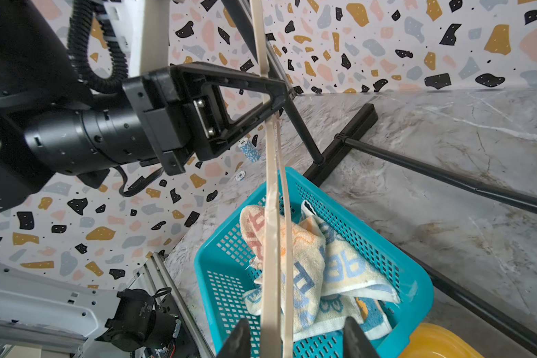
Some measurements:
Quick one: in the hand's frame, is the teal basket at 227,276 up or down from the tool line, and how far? Down: 10.0 in.
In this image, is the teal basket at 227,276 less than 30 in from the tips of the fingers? Yes.
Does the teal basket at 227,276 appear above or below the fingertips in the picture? Above.
